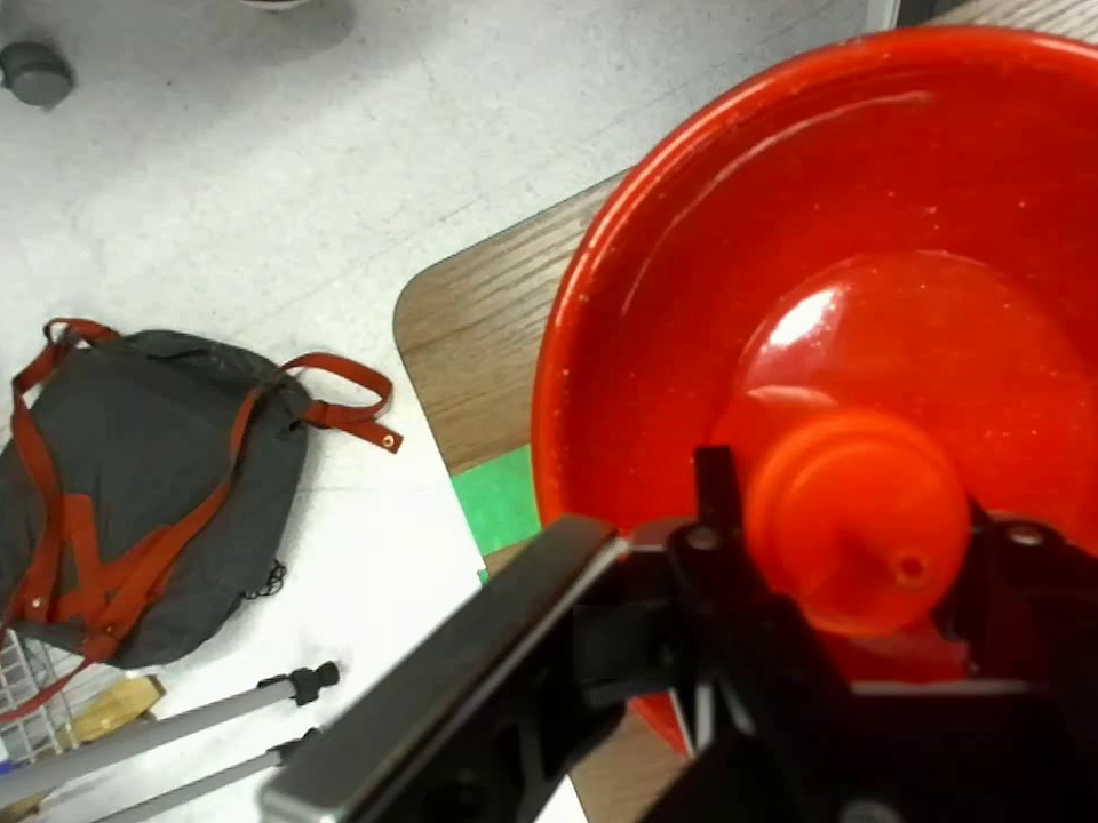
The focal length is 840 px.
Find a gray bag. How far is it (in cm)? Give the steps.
Position in the image: (153, 456)
Endpoints: (127, 669), (227, 345)
Size in the image = sqrt((227 - 127)^2 + (669 - 345)^2) = 339 px
Real size ≈ 39.4 cm
Distance = focal length * real size / size in the image = 840 * 39.4 / 339 = 97.6 cm
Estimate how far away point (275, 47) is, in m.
1.035
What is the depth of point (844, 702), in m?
0.085
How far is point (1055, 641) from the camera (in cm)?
9.6
